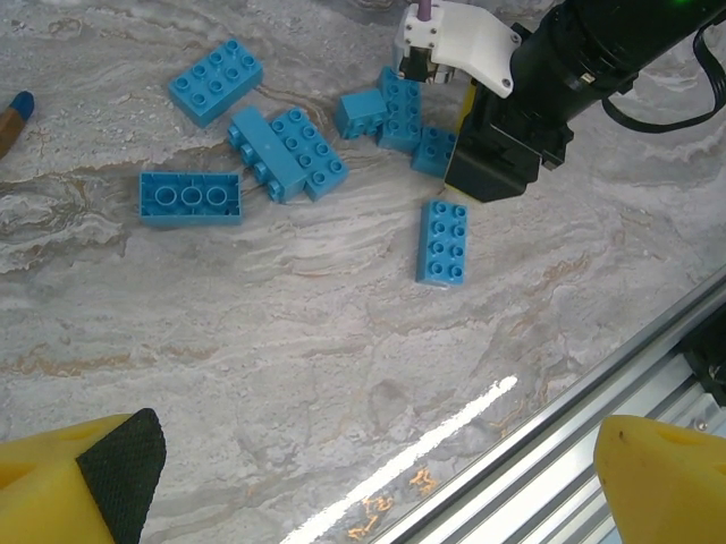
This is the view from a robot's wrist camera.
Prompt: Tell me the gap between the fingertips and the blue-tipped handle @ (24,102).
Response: The blue-tipped handle @ (24,102) is 0.33 metres away.

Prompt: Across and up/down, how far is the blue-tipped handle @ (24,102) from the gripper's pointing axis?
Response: It's 0.23 metres left and 0.05 metres up.

